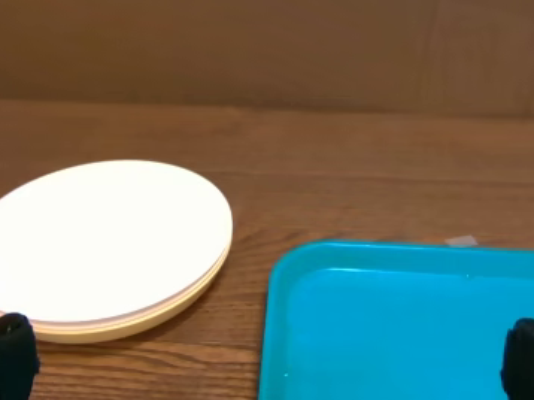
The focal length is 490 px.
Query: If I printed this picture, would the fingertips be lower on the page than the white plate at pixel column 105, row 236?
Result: Yes.
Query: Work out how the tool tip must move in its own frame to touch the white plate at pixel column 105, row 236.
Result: It's 12.9 cm to the left, 14.2 cm down and 24.5 cm forward in the gripper's frame.
